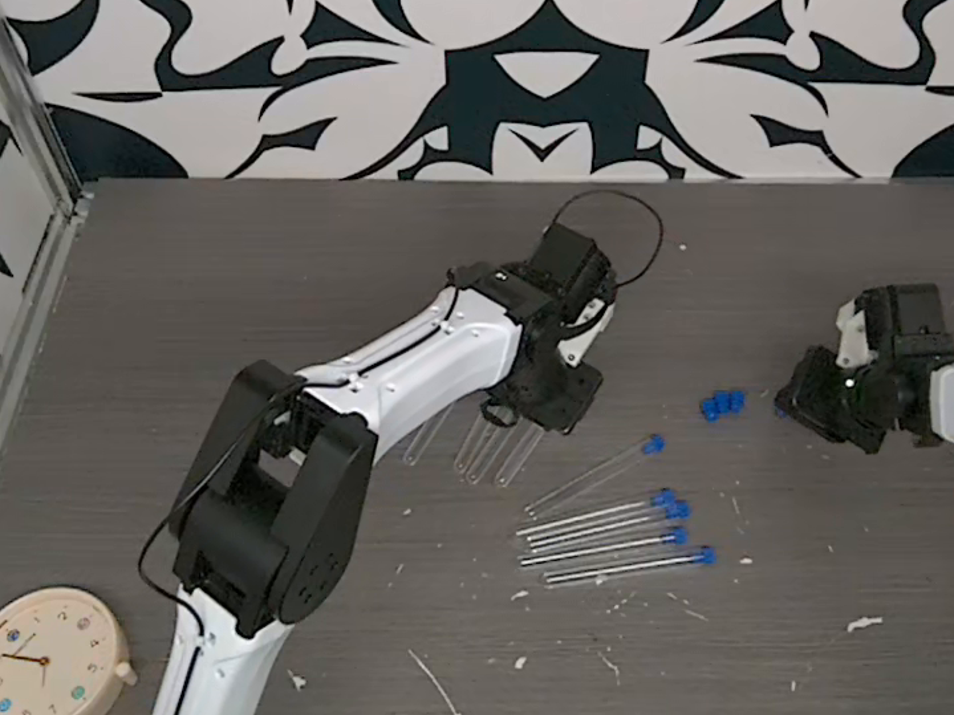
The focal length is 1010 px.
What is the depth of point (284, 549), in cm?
55.2
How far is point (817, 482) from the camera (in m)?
1.002
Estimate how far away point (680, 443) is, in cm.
100.5
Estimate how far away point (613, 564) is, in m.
0.908
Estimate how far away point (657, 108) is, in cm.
121.6
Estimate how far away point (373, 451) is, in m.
0.559
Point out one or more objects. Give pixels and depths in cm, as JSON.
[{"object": "test tube front most", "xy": [703, 557], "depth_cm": 92.3}]
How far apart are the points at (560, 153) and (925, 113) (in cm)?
44.2
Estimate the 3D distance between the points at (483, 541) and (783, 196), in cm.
59.8
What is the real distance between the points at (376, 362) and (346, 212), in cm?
67.5
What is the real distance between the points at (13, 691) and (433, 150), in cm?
74.0
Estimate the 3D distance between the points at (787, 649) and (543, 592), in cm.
21.8
